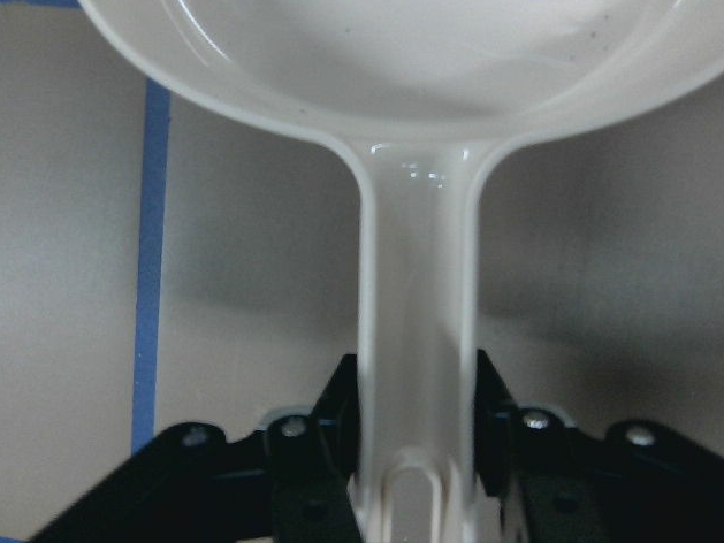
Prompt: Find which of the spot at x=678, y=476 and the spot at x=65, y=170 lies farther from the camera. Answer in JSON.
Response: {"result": "spot at x=65, y=170"}

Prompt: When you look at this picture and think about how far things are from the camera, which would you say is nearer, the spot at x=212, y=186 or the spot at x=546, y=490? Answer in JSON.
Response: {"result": "spot at x=546, y=490"}

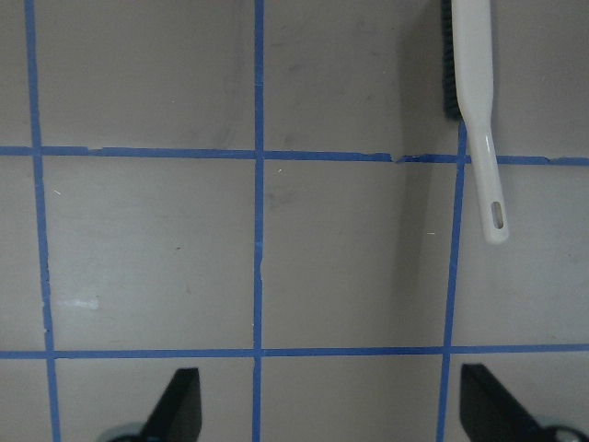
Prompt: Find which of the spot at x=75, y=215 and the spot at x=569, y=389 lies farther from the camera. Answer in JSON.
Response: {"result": "spot at x=569, y=389"}

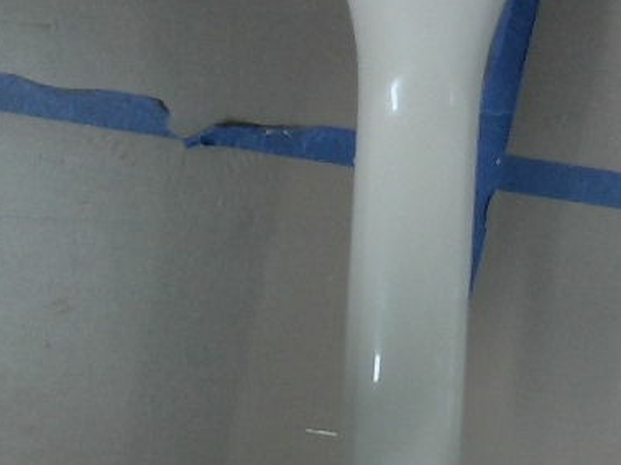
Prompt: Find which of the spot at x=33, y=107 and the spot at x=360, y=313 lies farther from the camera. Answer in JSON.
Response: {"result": "spot at x=33, y=107"}

